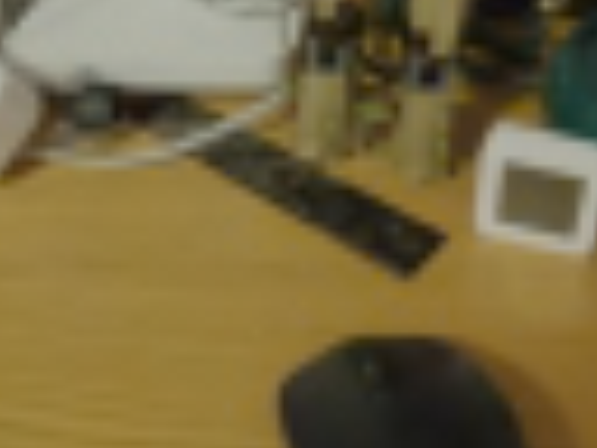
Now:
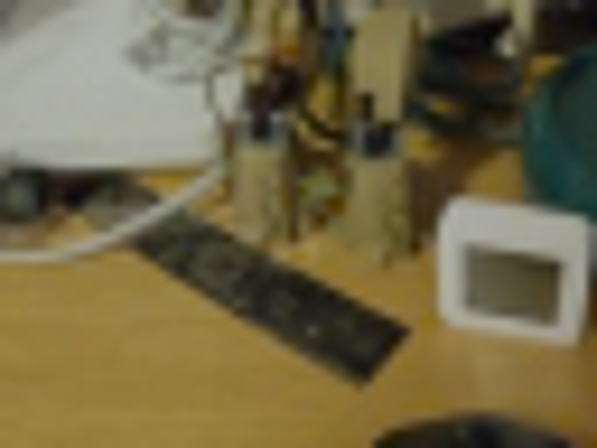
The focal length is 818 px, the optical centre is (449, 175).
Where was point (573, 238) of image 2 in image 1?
[594, 161]
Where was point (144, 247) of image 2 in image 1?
[208, 158]
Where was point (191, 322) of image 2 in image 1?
[255, 221]
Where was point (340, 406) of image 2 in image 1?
[387, 296]
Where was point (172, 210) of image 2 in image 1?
[235, 127]
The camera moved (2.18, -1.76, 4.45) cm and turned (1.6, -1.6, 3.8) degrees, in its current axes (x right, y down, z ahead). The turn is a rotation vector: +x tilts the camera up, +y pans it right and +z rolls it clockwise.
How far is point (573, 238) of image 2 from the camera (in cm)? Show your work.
In image 1: (594, 161)
Lens distortion: small
Without the rotation = (594, 161) rotated by (-1.6, 1.6, -3.8) degrees = (617, 173)
Disparity in y = 173 - 238 = -65 px
Pixels from centre = 173 - 175 = -2 px
Depth = (focal length * move down - pixels from centre * move ahead) / disparity = (818 * (-1.76) - (-2) * 4.45) / (-65) = (-1439.68 - (-8.9)) / (-65) = -1430.78 / (-65) = 22.0 cm
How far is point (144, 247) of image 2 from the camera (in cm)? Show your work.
In image 1: (208, 158)
Lens distortion: too large to triangulate
Depth by eye ~ 27.7 cm
